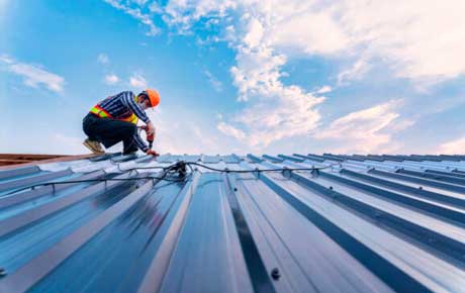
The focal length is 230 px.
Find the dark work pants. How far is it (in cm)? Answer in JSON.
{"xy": [110, 131], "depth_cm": 312.9}
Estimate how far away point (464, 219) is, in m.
1.386
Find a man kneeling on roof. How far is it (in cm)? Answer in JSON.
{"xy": [120, 122], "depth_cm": 313.3}
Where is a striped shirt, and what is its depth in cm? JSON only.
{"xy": [125, 110], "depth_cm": 326.3}
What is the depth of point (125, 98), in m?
3.154
